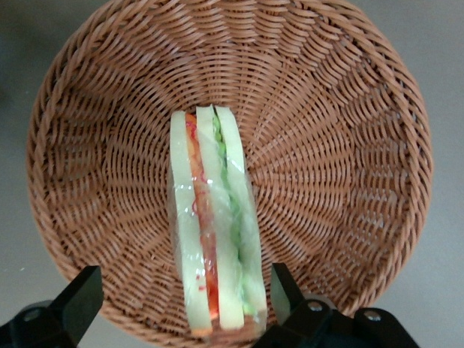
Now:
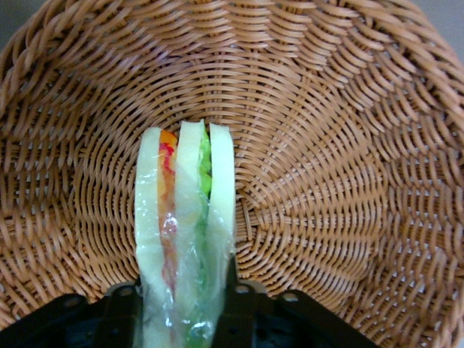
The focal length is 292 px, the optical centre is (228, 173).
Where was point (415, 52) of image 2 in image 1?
[360, 40]
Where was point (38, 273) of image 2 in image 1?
[82, 225]
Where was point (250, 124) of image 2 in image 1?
[243, 101]
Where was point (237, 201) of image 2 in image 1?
hidden
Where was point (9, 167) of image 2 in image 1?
[61, 140]
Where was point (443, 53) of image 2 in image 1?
[380, 41]
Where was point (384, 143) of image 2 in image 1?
[349, 113]
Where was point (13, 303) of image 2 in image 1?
[67, 246]
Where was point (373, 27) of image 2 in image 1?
[329, 23]
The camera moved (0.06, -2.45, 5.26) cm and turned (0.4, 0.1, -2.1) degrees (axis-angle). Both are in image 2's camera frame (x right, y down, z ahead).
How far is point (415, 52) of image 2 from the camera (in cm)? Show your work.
In image 1: (360, 40)
Lens distortion: small
Corrected for the turn = (360, 40) rotated by (-0.4, -0.1, 2.1) degrees = (364, 47)
Parallax in x = 364 - 415 = -51 px
Pixels from centre = 364 - 228 = 136 px
Depth = (focal length · move right - pixels from centre · move ahead) / parallax = (292 · 0.06 - 136 · 5.26) / (-51) = (17.52 - 715.36) / (-51) = -697.84 / (-51) = 13.7 cm
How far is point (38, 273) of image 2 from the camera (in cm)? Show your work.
In image 1: (82, 225)
Lens distortion: small
Corrected for the turn = (82, 225) rotated by (-0.4, -0.1, 2.1) degrees = (79, 222)
Parallax in y = 222 - 273 = -51 px
Pixels from centre = 222 - 173 = 49 px
Depth = (focal length · move down - pixels from centre · move ahead) / parallax = (292 · (-2.45) - 49 · 5.26) / (-51) = (-715.4 - 257.74) / (-51) = -973.14 / (-51) = 19.1 cm
